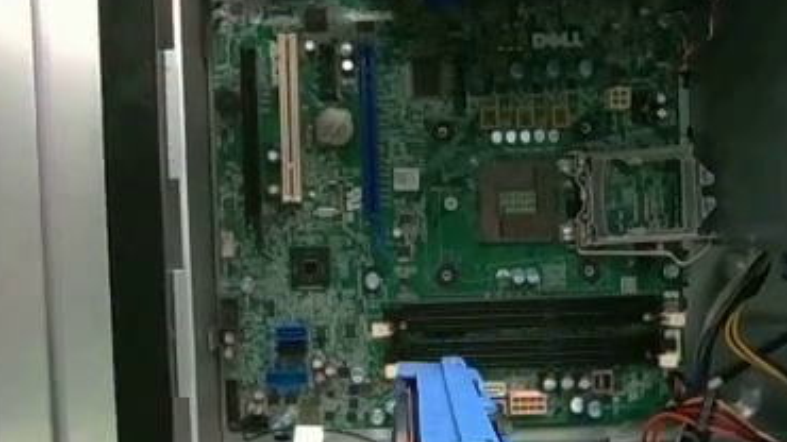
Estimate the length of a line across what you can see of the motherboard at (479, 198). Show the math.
Actual size: about 24.4 cm
Edge pixels: (217, 201), (697, 196)
Size in pixels = sqrt((697 - 217)^2 + (201 - 196)^2) = 480 px
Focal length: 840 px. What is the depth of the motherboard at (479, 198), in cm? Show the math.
Depth = focal length * actual size / size in pixels = 840 * 24.4 / 480 = 42.7 cm
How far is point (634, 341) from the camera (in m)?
0.436
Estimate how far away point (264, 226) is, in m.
0.439
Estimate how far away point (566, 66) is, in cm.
43.6
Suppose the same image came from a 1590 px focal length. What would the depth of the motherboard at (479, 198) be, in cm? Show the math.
Depth = focal length * actual size / size in pixels = 1590 * 24.4 / 480 = 80.8 cm
